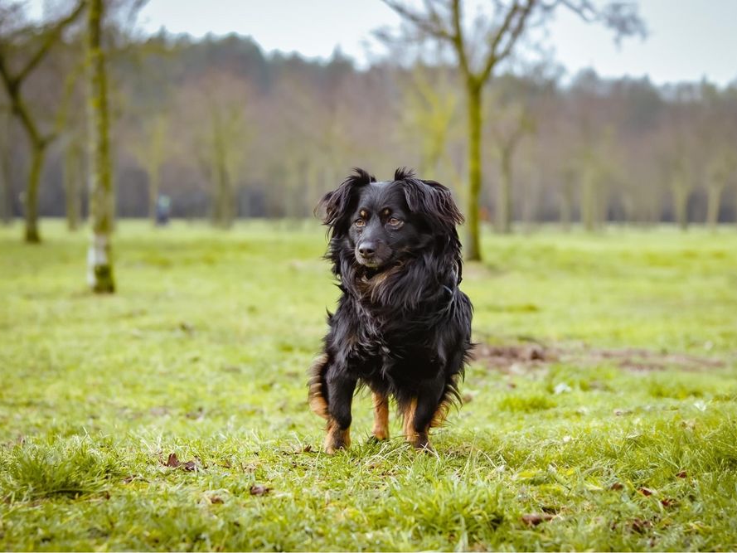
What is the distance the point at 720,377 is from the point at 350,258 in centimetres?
547

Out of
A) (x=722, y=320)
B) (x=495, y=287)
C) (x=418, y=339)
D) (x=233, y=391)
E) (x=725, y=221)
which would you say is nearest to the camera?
(x=418, y=339)

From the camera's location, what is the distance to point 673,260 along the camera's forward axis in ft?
79.9

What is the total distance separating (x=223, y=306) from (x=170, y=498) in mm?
10311

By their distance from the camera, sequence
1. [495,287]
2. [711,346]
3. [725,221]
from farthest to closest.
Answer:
[725,221]
[495,287]
[711,346]

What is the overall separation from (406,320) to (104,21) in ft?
90.3

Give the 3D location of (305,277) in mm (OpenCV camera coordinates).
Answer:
(-1638, 21, 18765)

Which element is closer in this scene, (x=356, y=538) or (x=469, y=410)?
(x=356, y=538)

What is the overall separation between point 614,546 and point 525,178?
5305 cm

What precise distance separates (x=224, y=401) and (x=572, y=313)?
822 cm

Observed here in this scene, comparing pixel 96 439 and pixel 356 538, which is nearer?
pixel 356 538

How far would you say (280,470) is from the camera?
4.04 m

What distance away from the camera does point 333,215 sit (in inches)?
186

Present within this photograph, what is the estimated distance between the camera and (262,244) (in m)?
28.3

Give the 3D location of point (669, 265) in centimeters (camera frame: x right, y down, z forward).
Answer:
(963, -35, 2298)

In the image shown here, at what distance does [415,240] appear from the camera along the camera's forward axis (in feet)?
14.9

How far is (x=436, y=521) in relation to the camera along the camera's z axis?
3.27m

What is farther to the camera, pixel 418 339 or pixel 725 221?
pixel 725 221

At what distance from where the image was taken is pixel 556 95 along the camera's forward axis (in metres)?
47.8

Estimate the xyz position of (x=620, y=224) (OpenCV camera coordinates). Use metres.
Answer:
(25.10, -5.20, 71.53)

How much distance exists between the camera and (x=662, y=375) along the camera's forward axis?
805cm

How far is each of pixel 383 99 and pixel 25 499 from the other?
4784 centimetres

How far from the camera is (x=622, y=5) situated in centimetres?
1935
